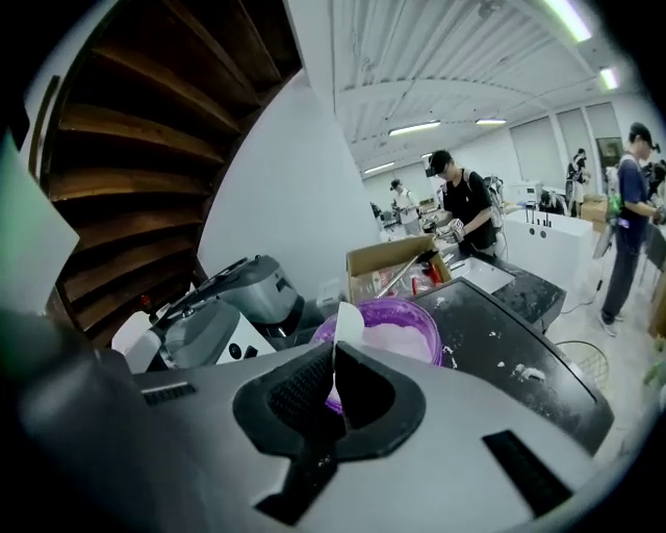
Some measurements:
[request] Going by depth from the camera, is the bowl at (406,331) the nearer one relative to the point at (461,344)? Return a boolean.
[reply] True
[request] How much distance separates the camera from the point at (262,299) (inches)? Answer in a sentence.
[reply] The camera sees the point at (262,299) at a depth of 35.3 inches.
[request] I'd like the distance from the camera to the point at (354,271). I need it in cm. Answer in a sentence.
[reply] The camera sees the point at (354,271) at a depth of 95.2 centimetres.
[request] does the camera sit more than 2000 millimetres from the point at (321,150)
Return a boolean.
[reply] False
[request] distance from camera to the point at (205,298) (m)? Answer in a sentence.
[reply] Measured from the camera, the point at (205,298) is 0.788 metres away.
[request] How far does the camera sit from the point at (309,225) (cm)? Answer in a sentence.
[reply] In camera coordinates, the point at (309,225) has a depth of 135.9 centimetres.
